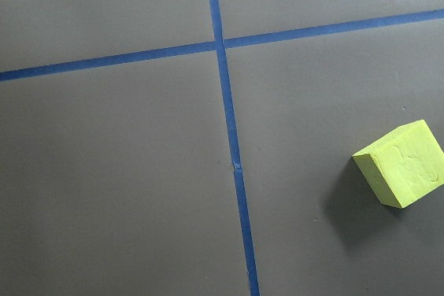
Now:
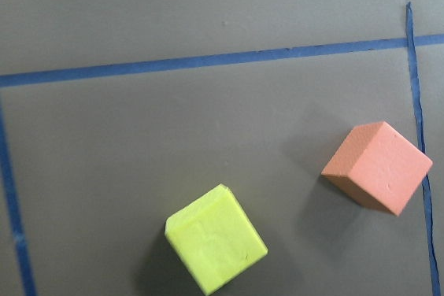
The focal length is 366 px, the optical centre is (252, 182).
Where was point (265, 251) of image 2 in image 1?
out of view
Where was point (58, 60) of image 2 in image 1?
[270, 25]
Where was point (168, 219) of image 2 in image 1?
[355, 153]
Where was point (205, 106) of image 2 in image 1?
[386, 59]
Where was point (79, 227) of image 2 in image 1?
[282, 159]
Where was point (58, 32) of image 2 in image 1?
[271, 4]
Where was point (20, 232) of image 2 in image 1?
[238, 161]
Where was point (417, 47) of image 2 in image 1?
out of view
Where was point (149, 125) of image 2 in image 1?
[339, 76]
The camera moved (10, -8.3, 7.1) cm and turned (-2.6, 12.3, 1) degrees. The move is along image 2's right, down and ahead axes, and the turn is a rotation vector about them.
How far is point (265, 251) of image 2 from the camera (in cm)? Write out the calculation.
Match in image 1: out of view, so can't triangulate
Depth by eye ≈ 30.1 cm
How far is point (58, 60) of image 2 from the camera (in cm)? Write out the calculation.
Match in image 1: (270, 25)
Lens distortion: small
Corrected for the turn = (270, 25) rotated by (2.6, -12.3, -1) degrees = (187, 3)
Shift in x = 187 − 58 = 129 px
Pixels from centre = 187 − 252 = -65 px
Depth = (focal length × move right − pixels from centre × move ahead) / shift = (366 × 10 − (-65) × 7.1) / 129 = (3660 − (-461.5)) / 129 = 4121.5 / 129 = 31.9 cm
